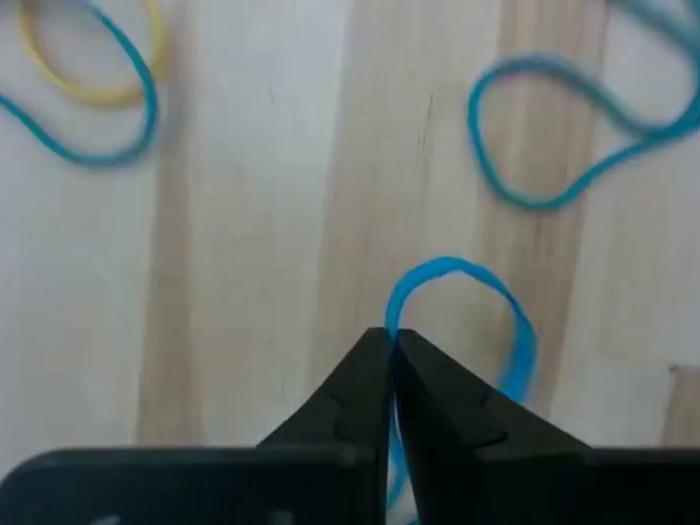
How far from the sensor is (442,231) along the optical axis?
0.449 ft

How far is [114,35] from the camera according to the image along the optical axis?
12.2 cm

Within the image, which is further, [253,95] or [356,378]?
[253,95]

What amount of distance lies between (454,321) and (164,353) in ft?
0.273

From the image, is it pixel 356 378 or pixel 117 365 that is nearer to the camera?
pixel 356 378

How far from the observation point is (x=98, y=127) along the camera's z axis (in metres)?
0.123

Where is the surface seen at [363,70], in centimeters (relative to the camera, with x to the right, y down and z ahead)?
(0.4, -5.3, 13.1)

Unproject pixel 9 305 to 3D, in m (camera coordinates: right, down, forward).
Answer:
(-0.091, 0.011, 0.124)

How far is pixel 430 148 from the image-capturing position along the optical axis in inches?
5.30

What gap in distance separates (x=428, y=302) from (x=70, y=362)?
10.1 cm

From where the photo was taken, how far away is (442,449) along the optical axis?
0.069m

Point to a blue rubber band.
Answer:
(473, 270)

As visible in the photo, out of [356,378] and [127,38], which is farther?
[127,38]

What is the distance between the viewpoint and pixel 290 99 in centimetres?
12.9

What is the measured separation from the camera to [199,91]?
0.413 ft

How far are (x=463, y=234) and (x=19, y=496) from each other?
121mm

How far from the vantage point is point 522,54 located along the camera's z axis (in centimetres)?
13.6

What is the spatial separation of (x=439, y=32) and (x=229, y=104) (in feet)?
0.202
